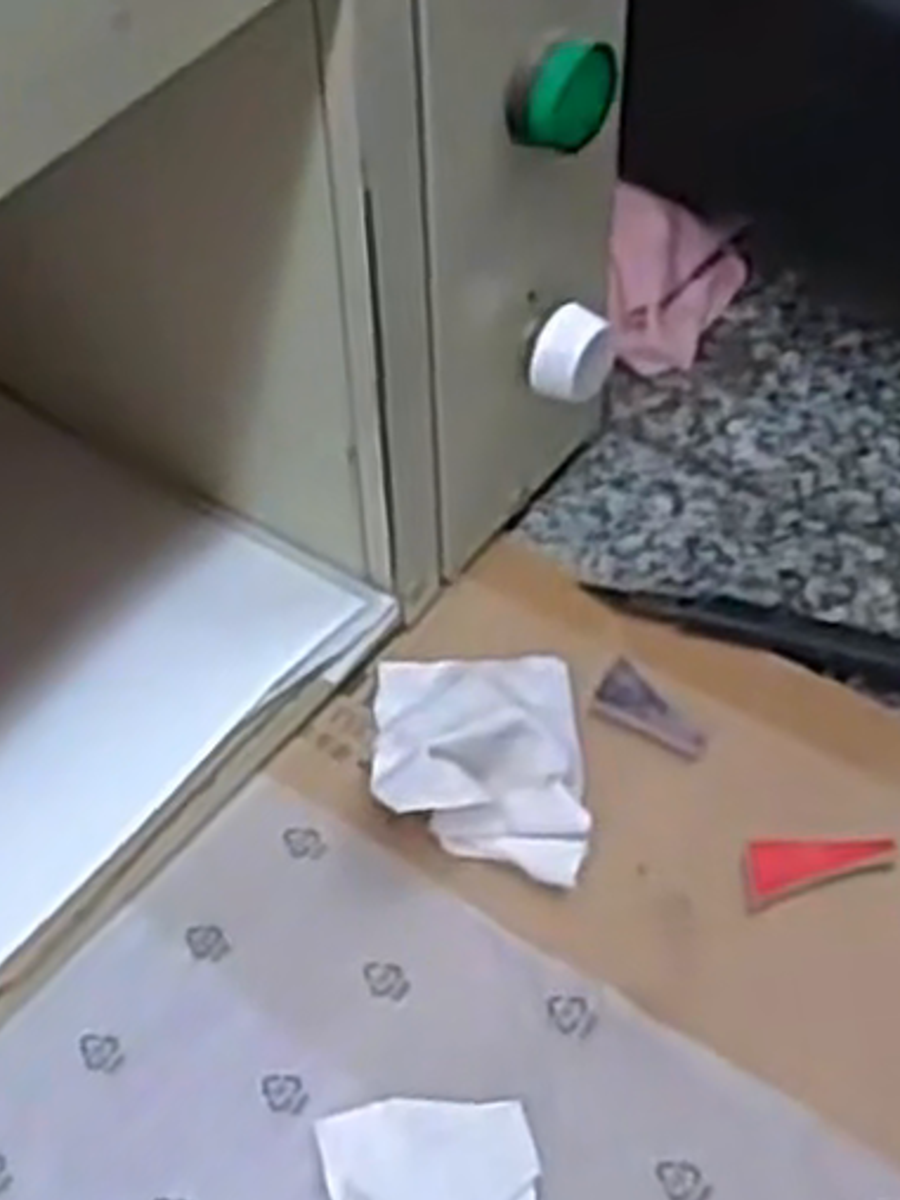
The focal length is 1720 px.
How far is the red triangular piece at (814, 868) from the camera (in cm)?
43.1
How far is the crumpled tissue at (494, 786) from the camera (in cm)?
45.2
